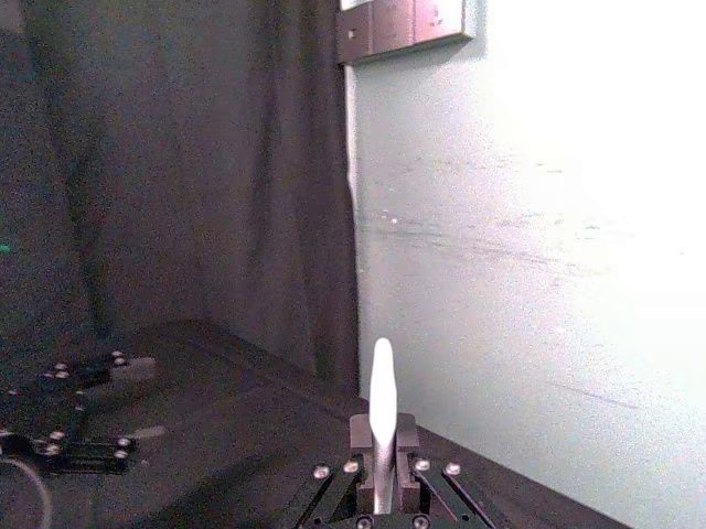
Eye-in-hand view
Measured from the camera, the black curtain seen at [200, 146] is 0.774m away.
